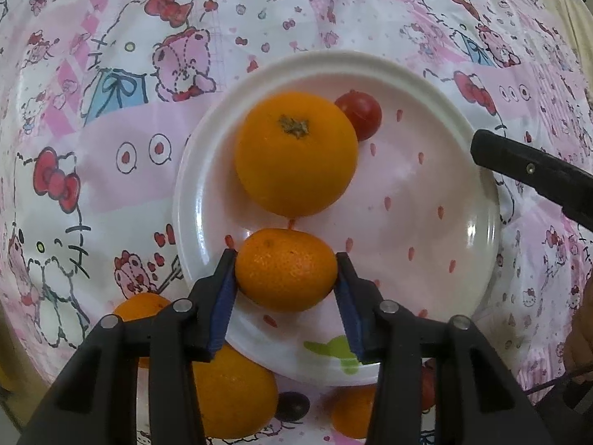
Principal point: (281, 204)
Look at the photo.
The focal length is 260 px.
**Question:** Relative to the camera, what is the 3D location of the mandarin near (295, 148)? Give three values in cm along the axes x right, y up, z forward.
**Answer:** (0.5, 1.9, 10.5)

